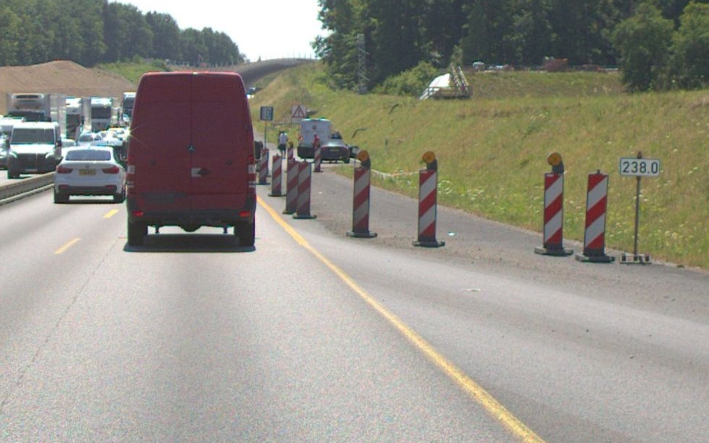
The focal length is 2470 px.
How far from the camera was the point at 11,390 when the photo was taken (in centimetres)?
1529

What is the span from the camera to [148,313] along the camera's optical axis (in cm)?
2204

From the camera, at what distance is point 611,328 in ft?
67.8

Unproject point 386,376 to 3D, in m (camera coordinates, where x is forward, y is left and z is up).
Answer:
(16.57, -0.21, -1.03)

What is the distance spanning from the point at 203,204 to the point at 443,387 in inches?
797

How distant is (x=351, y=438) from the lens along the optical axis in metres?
12.9

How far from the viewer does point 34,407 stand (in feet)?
46.6

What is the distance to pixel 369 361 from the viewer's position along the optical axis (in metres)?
17.4

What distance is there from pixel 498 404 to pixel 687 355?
3974 mm

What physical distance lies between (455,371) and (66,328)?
14.5 ft

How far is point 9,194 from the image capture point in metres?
58.5

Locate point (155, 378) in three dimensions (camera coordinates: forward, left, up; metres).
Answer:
(16.07, 1.29, -1.02)

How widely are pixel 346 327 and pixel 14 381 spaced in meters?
5.12

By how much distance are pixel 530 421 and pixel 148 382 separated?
3025 millimetres

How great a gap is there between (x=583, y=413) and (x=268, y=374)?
2876mm

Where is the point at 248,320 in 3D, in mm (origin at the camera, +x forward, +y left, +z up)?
(21067, 905, -846)

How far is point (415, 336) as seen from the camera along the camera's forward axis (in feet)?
64.3

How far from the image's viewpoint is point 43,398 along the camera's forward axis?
14808 mm
